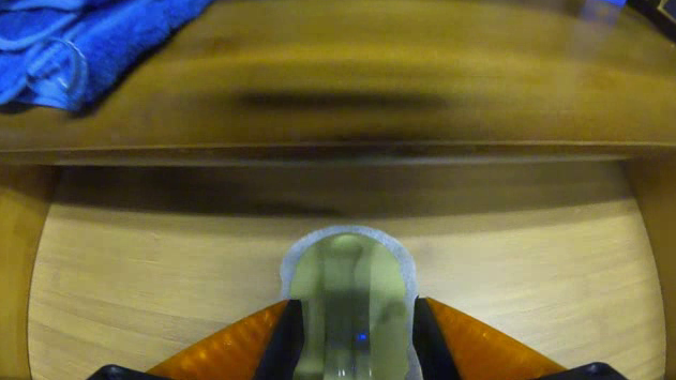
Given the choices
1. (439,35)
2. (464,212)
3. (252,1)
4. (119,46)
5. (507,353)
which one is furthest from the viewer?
(464,212)

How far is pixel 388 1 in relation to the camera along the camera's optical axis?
15.2cm

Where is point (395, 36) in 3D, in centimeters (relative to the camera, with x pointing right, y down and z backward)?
(2.4, -7.4, -13.3)

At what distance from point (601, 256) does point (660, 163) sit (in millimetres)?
92

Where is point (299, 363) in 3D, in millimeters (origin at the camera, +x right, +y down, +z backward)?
(-17, 81, -126)

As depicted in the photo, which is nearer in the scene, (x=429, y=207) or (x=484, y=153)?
(x=484, y=153)

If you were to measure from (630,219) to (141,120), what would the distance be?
0.316 m

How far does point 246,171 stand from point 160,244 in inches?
3.31

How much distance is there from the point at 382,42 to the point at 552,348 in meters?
0.219

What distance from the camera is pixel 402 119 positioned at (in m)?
0.106

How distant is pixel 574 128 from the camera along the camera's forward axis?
0.333 feet

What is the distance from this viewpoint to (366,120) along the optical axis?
0.106m

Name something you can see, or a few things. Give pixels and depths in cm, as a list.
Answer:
- countertop (362, 57): 12.5 cm
- folded blue towel (94, 9): 10.5 cm
- open drawer (116, 282): 19.7 cm

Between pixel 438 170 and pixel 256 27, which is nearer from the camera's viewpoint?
pixel 256 27

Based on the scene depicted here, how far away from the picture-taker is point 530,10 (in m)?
0.152

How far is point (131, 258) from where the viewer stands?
8.12 inches

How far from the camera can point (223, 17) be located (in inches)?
5.82

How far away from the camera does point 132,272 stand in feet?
0.661
